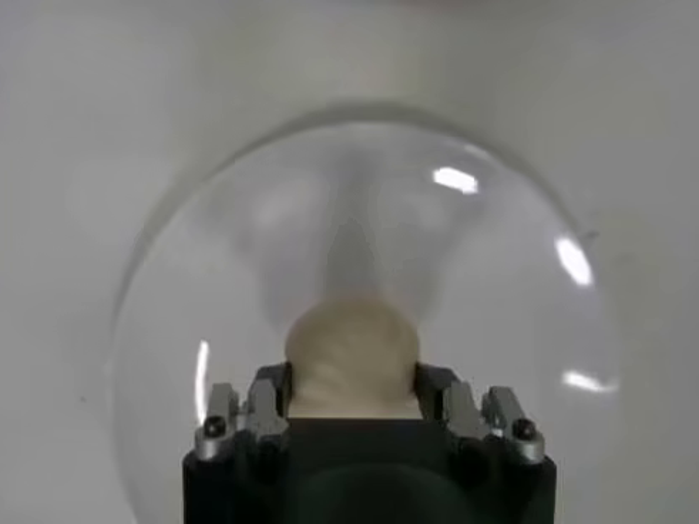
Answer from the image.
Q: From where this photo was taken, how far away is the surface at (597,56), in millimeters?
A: Approximately 349 millimeters.
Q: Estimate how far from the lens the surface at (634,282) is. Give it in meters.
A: Approximately 0.355 meters.
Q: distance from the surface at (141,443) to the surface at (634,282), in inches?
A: Approximately 14.3 inches.
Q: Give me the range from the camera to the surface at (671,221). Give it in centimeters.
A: Approximately 36.1 centimeters.
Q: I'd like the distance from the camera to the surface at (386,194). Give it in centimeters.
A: Approximately 30.4 centimeters.
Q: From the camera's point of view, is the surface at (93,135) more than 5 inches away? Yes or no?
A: Yes.
